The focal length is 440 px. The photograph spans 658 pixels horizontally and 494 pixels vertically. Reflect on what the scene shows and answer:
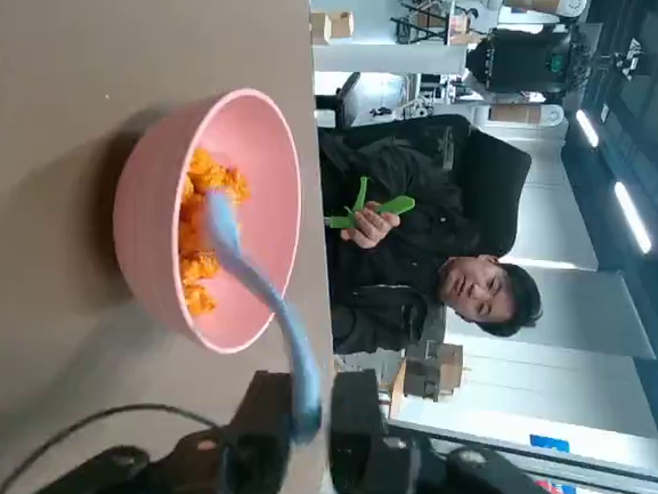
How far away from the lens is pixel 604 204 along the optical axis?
6.247 m

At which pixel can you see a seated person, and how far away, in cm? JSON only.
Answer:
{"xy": [435, 261], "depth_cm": 117.8}

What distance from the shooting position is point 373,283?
3.604 feet

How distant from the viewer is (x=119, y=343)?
230 mm

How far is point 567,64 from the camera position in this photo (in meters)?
1.694

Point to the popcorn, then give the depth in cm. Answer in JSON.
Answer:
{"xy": [201, 180], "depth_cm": 24.3}

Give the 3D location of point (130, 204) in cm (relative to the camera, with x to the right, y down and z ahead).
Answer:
(-8.2, -1.7, 18.6)

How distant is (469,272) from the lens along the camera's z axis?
3.894 feet

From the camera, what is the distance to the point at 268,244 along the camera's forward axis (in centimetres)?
29.4

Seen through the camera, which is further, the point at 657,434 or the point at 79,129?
the point at 657,434

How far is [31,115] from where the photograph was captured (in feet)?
0.561

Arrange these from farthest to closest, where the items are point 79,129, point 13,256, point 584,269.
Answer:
point 584,269 > point 79,129 > point 13,256

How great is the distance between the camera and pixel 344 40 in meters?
2.126

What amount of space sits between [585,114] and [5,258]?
24.737 feet

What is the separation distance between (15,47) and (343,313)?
940 millimetres

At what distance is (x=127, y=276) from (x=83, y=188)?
4.3cm

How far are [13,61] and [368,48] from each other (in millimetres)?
1926

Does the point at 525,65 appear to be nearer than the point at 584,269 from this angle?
Yes

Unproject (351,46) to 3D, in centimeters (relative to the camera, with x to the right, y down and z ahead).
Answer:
(10.0, -86.9, 191.2)
